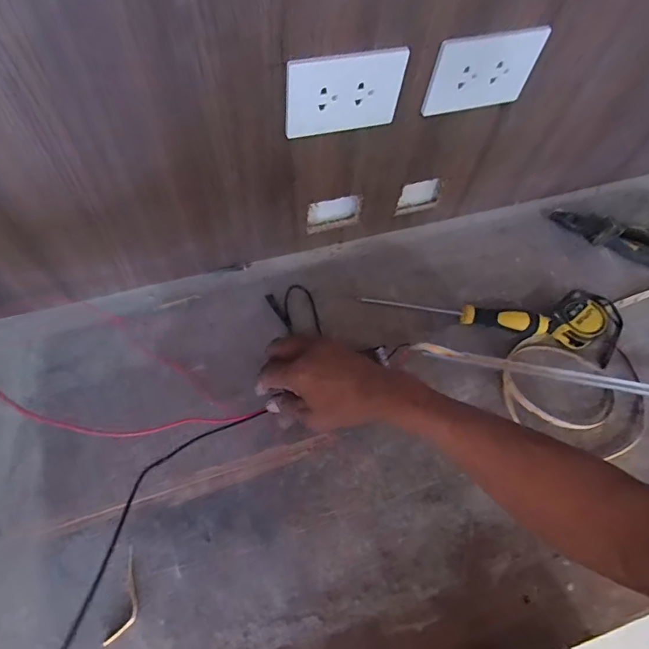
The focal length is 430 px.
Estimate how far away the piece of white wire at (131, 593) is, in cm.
43.1
